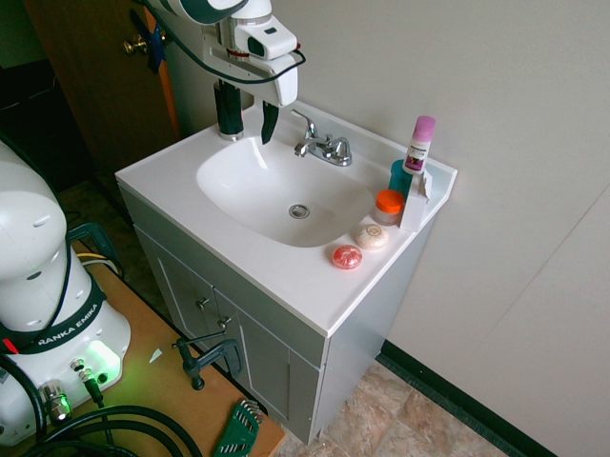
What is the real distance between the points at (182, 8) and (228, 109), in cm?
25.1
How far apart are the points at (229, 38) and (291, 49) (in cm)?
9.4
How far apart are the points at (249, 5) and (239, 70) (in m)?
0.11
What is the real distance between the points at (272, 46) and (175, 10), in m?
0.13
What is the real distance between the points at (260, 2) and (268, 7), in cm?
1.7
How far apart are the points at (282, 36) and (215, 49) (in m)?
0.14
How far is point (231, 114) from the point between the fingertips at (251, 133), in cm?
5.1
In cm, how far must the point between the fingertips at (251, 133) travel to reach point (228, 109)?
6.0
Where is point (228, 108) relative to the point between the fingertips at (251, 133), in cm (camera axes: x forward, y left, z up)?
-1.4, 4.1, 4.5
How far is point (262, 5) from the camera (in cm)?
53.8
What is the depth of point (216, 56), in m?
0.64
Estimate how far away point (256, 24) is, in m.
0.55
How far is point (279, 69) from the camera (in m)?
0.56
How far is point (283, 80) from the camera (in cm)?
56.9
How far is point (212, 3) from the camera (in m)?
0.46
